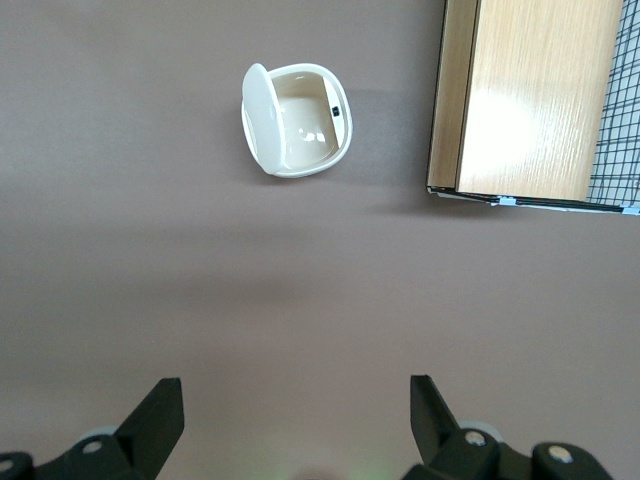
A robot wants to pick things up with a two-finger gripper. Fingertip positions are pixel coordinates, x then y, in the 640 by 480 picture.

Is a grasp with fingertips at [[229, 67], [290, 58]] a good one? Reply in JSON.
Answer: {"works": false, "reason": "slips"}

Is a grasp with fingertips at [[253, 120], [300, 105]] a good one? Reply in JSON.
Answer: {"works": true}

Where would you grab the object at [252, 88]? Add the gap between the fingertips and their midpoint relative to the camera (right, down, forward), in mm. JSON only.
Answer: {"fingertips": [[235, 133], [296, 108]], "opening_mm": 70, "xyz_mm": [-62, -127, 408]}

